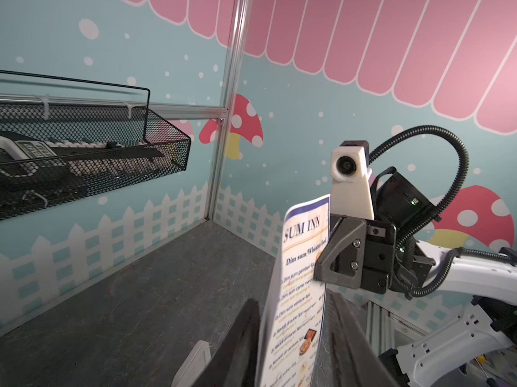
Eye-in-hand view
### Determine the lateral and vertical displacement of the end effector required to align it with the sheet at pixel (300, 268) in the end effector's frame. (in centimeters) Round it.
You'd move 1 centimeter right and 3 centimeters down.

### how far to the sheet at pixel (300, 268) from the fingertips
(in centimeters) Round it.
About 6 centimeters straight-line.

